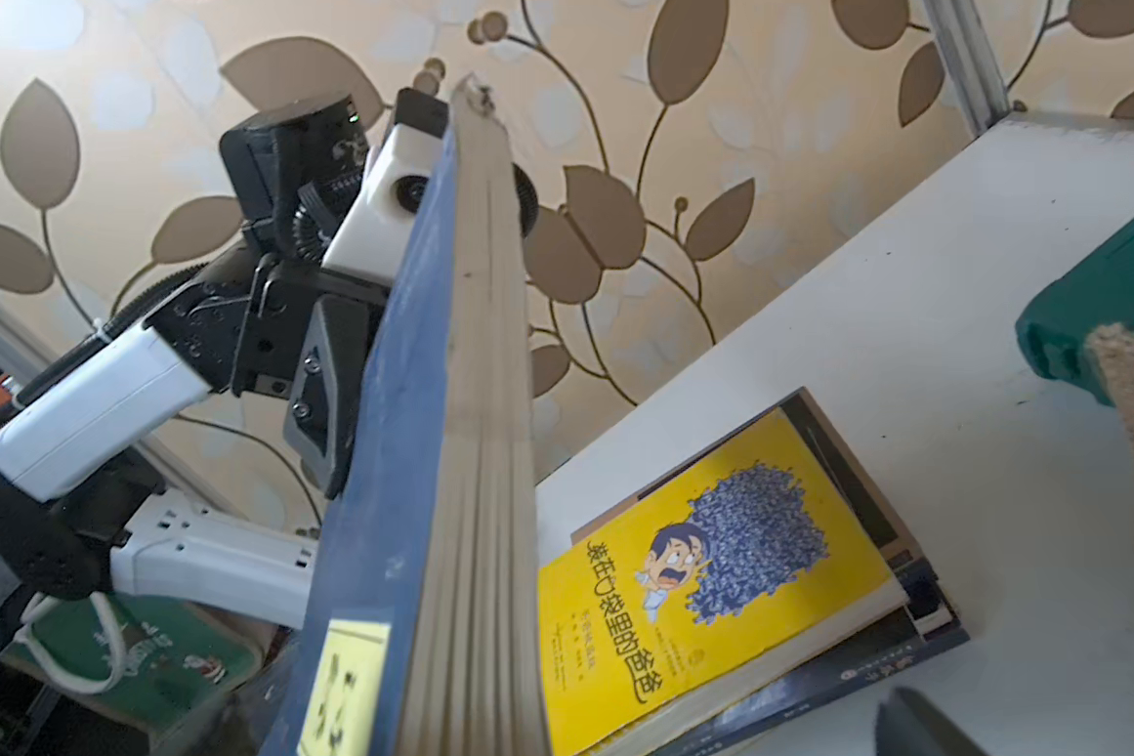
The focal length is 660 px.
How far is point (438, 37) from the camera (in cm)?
68.3
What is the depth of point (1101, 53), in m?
0.624
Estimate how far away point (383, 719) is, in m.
0.092
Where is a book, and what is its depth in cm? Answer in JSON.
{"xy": [734, 569], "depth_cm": 38.8}
